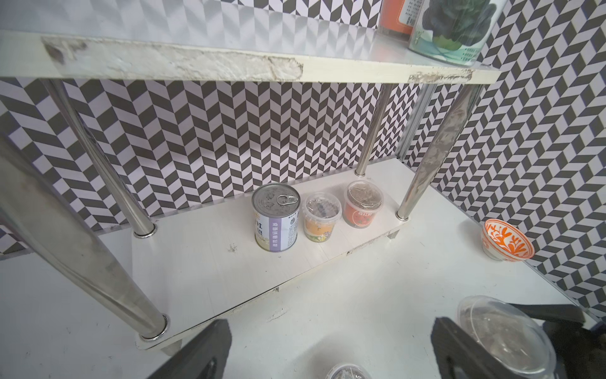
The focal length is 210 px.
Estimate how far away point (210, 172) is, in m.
0.465
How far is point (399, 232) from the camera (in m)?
0.539
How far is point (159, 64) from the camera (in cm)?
10.7
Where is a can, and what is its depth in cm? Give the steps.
Location: (276, 199)
Opposite edges: (276, 183), (276, 251)
Apparent size = 251 - 183 = 68 px
Physical size ≈ 10.8 cm
Distance from the camera = focal length * physical size / apparent size = 210 * 10.8 / 68 = 33.4 cm
